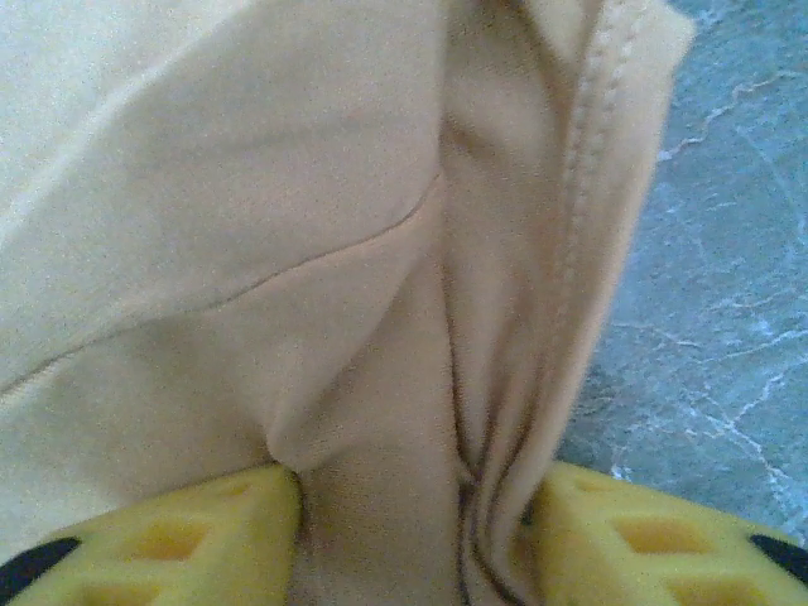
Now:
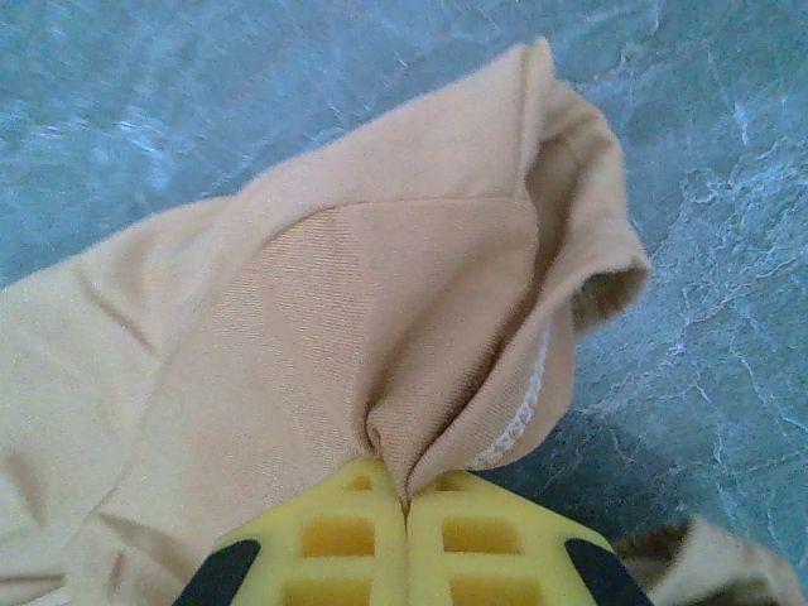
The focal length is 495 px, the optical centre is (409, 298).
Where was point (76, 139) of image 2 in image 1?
out of view
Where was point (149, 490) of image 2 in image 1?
out of view
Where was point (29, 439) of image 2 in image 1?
out of view
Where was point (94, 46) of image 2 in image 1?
out of view
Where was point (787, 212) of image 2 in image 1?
out of view
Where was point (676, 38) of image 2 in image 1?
out of view
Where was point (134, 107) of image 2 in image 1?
out of view
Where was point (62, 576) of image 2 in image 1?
out of view
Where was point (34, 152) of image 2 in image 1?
out of view
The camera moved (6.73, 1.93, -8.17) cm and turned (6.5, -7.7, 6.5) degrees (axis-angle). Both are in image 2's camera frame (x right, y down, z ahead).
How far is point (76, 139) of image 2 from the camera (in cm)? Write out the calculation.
Match in image 1: out of view, so can't triangulate
Depth by eye ≈ 17.5 cm
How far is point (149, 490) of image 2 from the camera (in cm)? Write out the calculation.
Match in image 1: out of view, so can't triangulate
Depth by eye ≈ 16.4 cm
